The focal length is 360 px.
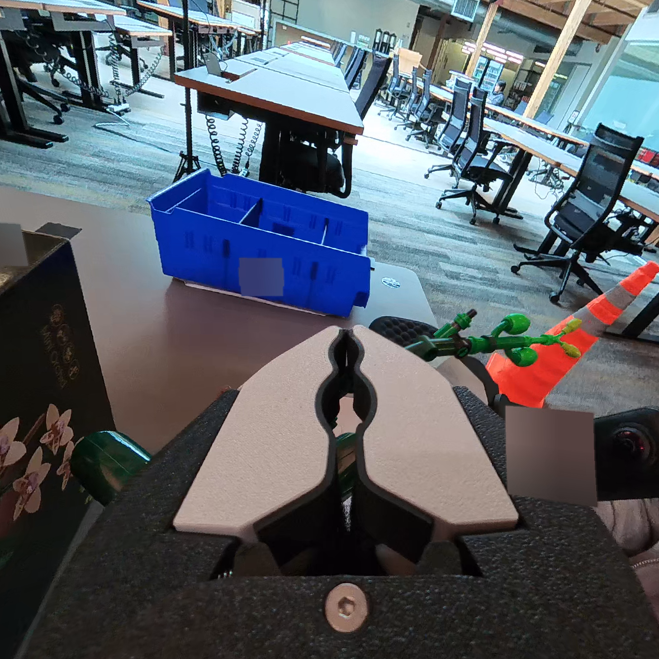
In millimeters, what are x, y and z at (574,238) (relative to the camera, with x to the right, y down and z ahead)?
(1672, -604, 2419)

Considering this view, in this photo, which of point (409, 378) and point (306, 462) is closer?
point (306, 462)

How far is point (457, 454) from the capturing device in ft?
0.241

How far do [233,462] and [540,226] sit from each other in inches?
184.08

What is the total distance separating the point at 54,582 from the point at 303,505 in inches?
10.89

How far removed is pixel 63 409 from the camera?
22.1cm

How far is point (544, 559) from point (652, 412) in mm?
184

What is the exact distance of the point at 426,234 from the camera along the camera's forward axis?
9.904 ft

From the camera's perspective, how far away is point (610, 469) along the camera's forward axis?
18.6 cm

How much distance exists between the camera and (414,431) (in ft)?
0.262

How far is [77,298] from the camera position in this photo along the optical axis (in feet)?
0.735

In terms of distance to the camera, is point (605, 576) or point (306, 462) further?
point (306, 462)

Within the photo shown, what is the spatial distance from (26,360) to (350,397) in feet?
0.980

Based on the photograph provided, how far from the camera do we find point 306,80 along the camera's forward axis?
7.888 feet

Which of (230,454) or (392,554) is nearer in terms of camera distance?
(230,454)

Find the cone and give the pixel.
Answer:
(571, 343)

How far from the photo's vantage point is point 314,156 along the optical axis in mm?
2117

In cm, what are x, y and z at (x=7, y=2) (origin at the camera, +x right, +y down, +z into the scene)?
(-162.7, -165.8, 209.0)
